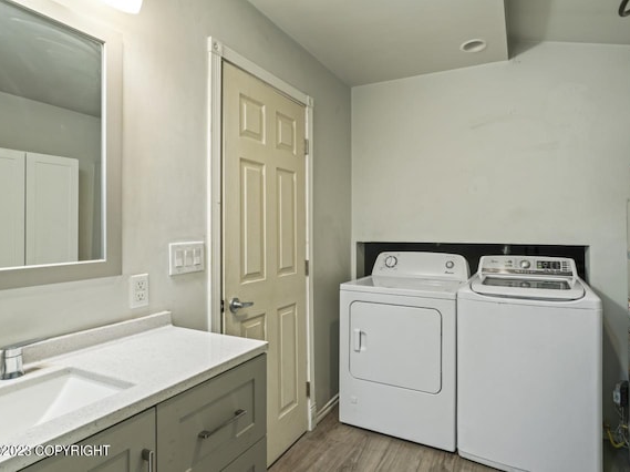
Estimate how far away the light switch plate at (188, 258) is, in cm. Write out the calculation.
Edge pixels: (168, 258), (204, 258)
Real span ≈ 14.5 cm
Span in pixels = 204 - 168 = 36 px
Focal length ≈ 380 px
Depth = focal length * real span / span in pixels = 380 * 14.5 / 36 = 153.1 cm
